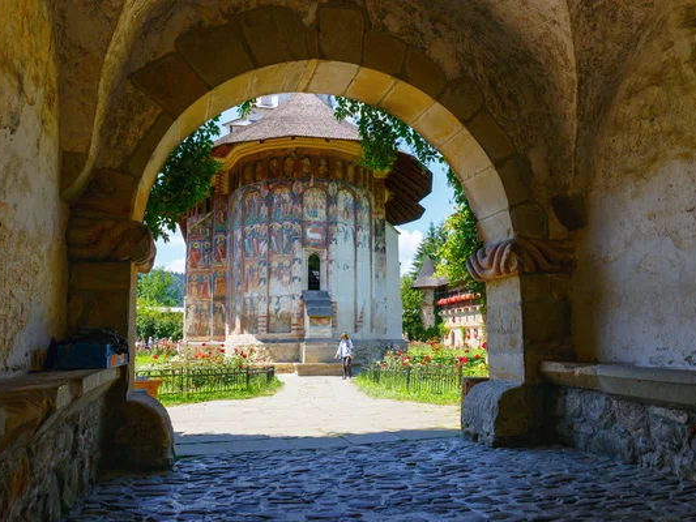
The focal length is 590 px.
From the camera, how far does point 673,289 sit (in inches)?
150

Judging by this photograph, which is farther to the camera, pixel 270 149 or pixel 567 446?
pixel 270 149

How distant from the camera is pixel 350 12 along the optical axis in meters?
4.48

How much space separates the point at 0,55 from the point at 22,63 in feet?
1.16

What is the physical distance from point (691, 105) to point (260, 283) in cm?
1539

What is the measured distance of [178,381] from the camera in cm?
1052

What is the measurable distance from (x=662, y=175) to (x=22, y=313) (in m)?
3.88

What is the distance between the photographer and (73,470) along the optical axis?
3086 mm

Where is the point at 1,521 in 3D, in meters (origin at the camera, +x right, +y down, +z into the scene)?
(-1.25, 0.94, 2.15)

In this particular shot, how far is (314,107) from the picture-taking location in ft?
63.9

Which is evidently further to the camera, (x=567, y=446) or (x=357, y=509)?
(x=567, y=446)

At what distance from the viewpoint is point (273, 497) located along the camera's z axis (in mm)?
3316

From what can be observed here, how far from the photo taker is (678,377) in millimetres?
3222

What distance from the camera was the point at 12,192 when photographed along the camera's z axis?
2639 mm

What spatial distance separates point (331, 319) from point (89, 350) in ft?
46.1

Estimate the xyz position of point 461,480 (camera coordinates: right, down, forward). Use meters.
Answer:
(0.70, 1.35, 3.62)

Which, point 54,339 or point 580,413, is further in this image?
point 580,413

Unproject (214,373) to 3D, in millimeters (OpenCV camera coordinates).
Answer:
(-2381, 2020, 10631)

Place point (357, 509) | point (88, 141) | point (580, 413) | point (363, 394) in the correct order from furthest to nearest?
point (363, 394) > point (580, 413) > point (88, 141) > point (357, 509)

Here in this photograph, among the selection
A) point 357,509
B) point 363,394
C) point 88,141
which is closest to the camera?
point 357,509

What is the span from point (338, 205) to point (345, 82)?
13.7 meters

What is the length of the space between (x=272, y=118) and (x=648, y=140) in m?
16.0

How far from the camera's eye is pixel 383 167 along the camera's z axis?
6808 millimetres
